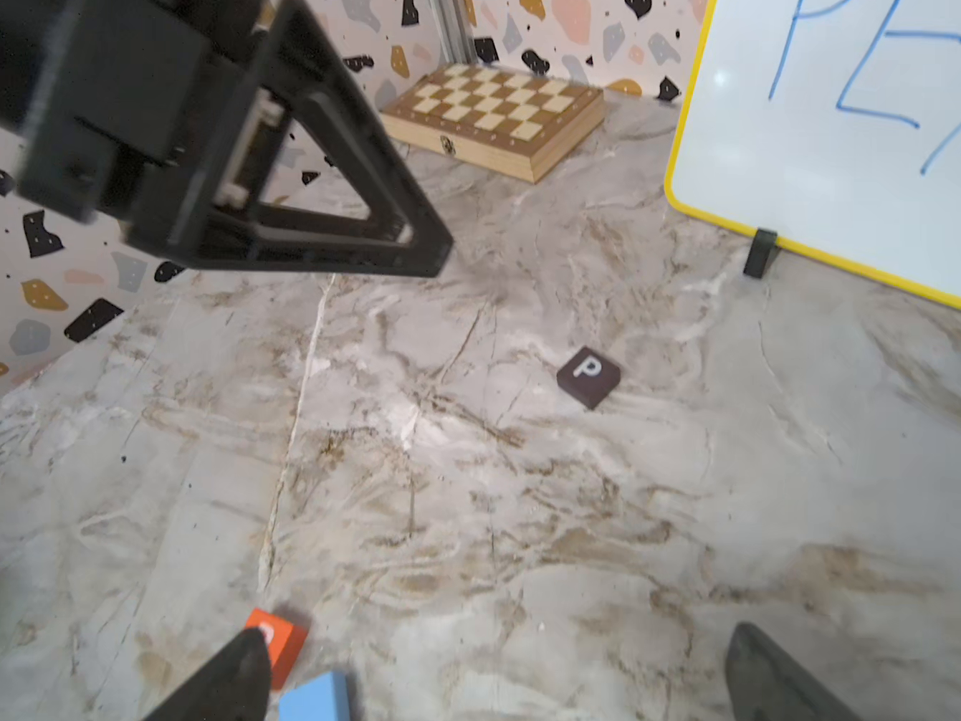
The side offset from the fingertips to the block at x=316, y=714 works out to 3.5 inches left.
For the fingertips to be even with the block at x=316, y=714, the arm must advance 3.0 inches.
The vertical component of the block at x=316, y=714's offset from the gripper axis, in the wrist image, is 5.9 inches down.
